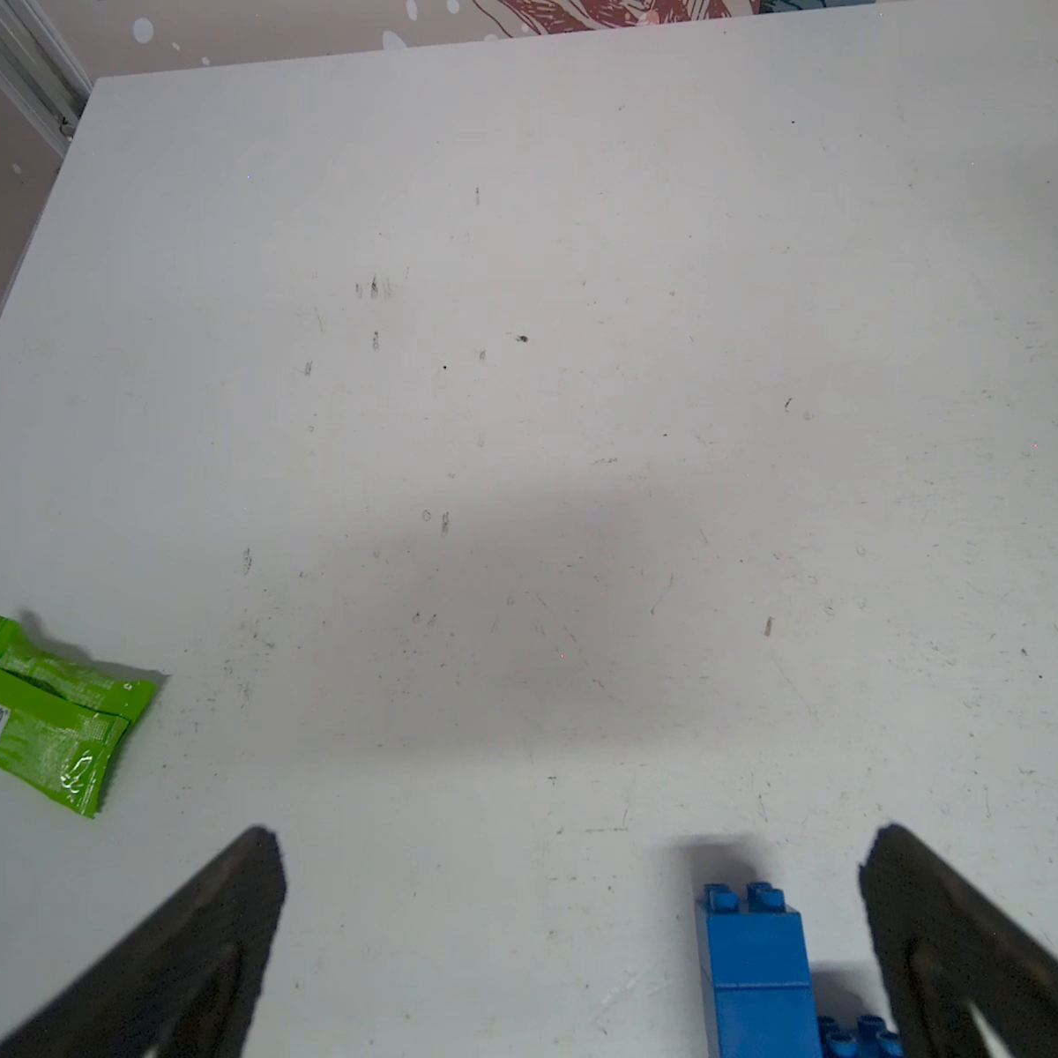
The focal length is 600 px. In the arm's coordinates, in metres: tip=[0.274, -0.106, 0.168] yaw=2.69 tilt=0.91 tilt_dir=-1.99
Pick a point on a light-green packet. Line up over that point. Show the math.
Light-green packet: at (41, 715)
Where the gripper would land: (582, 829)
Offset right in the picture ≈ -0.230 m
Offset up in the picture ≈ 0.042 m
Picture right, in the arm's axes = (cos(yaw), sin(yaw)) = (cos(2.69), sin(2.69)) = (-0.900, 0.436)
Picture up, in the arm's axes = (-sin(yaw), cos(yaw)) = (-0.436, -0.900)
Move = offset right * picture right + offset up * picture up = -0.230 * (-0.900, 0.436) + 0.042 * (-0.436, -0.900) = (0.189, -0.138) m
Goal = tip + move = (0.274, -0.106) + (0.189, -0.138) = (0.463, -0.244) m
Distance to move = sqrt(0.189^2 + (-0.138)^2) = 0.234 m
Lined up to begin with (within 0.02 m)? 0.234 >= 0.02, so no
